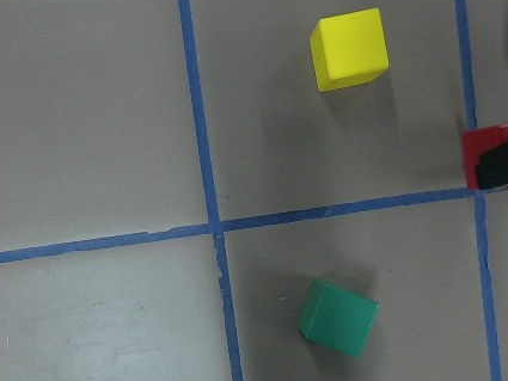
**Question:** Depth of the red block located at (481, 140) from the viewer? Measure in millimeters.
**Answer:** 464

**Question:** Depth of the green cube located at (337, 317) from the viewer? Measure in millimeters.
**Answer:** 465

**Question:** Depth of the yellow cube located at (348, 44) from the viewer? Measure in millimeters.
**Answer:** 447

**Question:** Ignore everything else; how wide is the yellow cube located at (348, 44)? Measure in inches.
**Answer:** 2.4

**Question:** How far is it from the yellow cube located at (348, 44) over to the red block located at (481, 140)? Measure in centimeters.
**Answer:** 13.7

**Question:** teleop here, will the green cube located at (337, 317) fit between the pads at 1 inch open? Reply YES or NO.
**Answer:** NO

